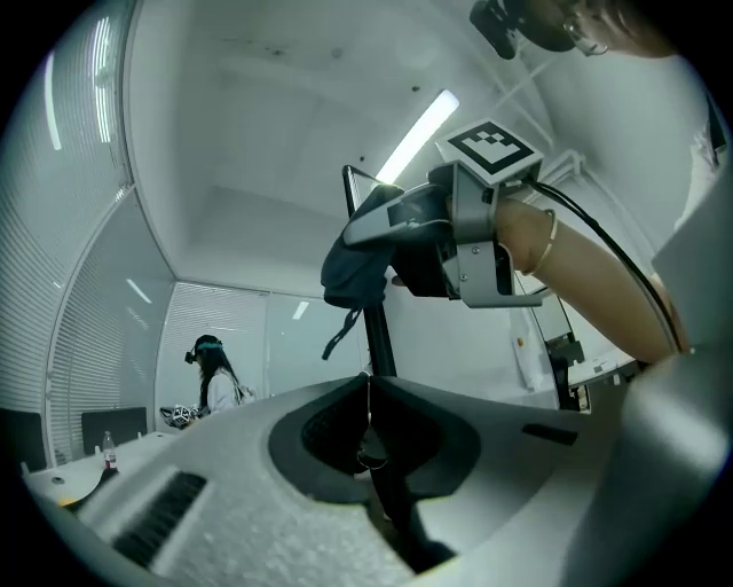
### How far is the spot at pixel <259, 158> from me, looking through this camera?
5.4 feet

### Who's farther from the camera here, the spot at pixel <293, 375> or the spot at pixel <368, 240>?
the spot at pixel <293, 375>

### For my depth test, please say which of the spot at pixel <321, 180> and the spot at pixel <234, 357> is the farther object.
the spot at pixel <321, 180>

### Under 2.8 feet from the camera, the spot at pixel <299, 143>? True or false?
false

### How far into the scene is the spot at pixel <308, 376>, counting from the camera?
6.2 feet

